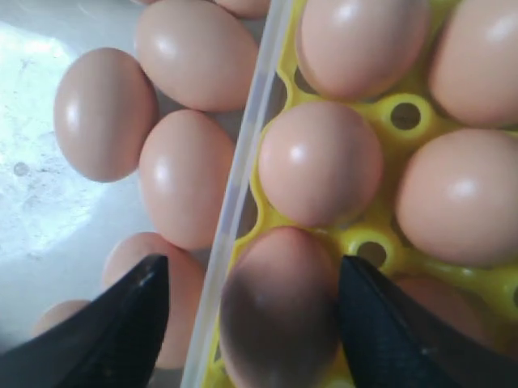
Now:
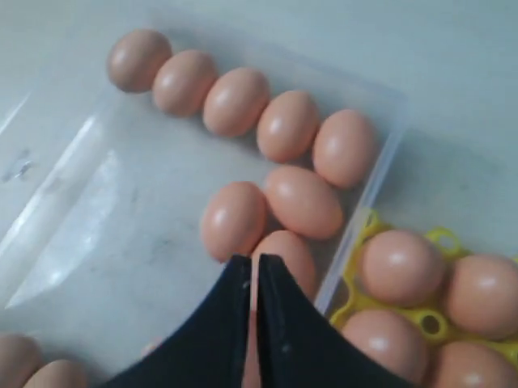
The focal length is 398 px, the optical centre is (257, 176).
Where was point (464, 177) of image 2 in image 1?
out of view
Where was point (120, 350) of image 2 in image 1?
[36, 315]
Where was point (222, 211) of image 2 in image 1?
[74, 104]
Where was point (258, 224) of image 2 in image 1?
[137, 112]
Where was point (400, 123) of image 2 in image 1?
out of view
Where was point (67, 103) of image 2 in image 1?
out of view
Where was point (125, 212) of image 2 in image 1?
out of view
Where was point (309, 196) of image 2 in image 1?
[202, 44]
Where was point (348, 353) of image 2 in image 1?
on the gripper
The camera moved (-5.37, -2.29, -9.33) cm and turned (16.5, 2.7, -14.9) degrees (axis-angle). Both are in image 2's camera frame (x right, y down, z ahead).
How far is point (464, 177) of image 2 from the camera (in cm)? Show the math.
Same point in image 1: out of view, so can't triangulate
Depth ≈ 28.8 cm
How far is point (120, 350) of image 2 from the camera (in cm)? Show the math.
Same point in image 1: (36, 315)
Lens distortion: small
Without the rotation = (36, 315) rotated by (-16.5, -2.7, 14.9) degrees = (-72, 388)
Disparity in x = -72 − 120 = -192 px
Pixels from centre = -72 − 257 = -329 px
Depth = (focal length × move right − pixels from centre × move ahead) ÷ disparity = (398 × (-5.37) − (-329) × (-9.33)) ÷ (-192) = (-2137.26 − 3069.57) ÷ (-192) = -5206.83 ÷ (-192) = 27.1 cm
